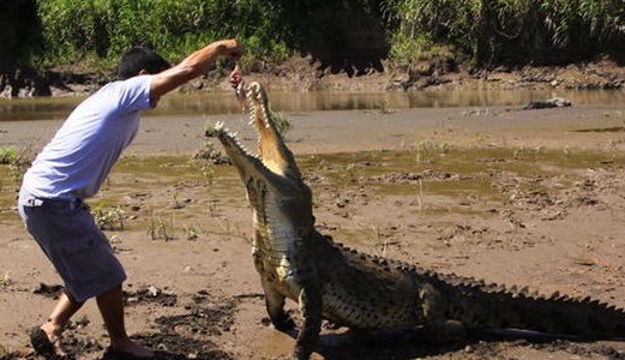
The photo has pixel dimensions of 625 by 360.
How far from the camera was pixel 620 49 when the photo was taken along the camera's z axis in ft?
80.8

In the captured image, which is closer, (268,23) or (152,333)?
(152,333)

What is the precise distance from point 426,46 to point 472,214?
57.5 feet

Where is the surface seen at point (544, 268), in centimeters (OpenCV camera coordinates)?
(161, 61, 706)

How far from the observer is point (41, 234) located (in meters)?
4.78

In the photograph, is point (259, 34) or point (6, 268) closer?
point (6, 268)

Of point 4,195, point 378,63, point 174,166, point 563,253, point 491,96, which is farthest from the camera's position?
point 378,63

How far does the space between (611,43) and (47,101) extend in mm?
13646

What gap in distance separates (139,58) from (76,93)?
22.8 metres

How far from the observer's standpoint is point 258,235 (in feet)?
17.6

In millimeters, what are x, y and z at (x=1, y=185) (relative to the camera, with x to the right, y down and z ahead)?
(-2982, 52, 9802)

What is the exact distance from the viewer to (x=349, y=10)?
27.2 meters

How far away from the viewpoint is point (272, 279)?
5.45 meters

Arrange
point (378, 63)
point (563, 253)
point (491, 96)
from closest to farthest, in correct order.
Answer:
point (563, 253)
point (491, 96)
point (378, 63)

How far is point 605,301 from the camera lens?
6.38 metres

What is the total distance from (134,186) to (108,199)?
78 centimetres

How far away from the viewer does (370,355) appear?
17.8ft

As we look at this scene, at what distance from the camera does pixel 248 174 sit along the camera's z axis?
522 centimetres

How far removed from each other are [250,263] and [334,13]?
21.1 meters

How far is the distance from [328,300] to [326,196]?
12.5 ft

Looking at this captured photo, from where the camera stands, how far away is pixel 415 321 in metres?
5.72

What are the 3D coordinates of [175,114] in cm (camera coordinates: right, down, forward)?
(-243, -116, 1810)

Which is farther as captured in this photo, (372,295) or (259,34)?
(259,34)
